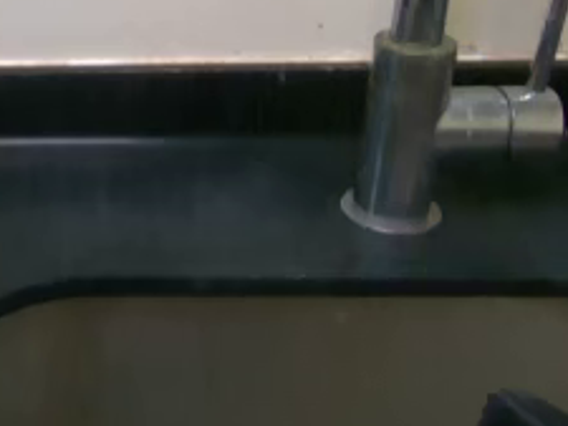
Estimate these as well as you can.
distance camera the spot at column 175, row 81 -> 479 millimetres
distance camera the spot at column 102, row 404 -> 360 millimetres
distance camera the spot at column 127, row 81 -> 474 millimetres
distance camera the spot at column 8, row 187 -> 436 millimetres
distance camera the spot at column 162, row 341 -> 375 millimetres
distance camera the spot at column 427, row 187 -> 436 millimetres
Can you estimate how far the spot at column 162, row 341 is from the spot at column 175, row 81? -> 170 millimetres
